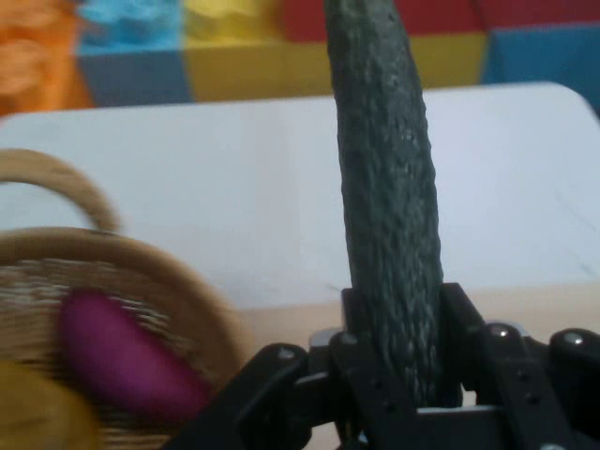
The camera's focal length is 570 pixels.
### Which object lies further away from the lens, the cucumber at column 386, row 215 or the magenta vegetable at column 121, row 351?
The magenta vegetable

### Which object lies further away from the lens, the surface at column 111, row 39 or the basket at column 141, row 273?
The surface at column 111, row 39

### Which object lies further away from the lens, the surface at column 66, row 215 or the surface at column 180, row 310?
The surface at column 66, row 215

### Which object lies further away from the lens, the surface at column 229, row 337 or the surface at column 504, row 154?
The surface at column 504, row 154

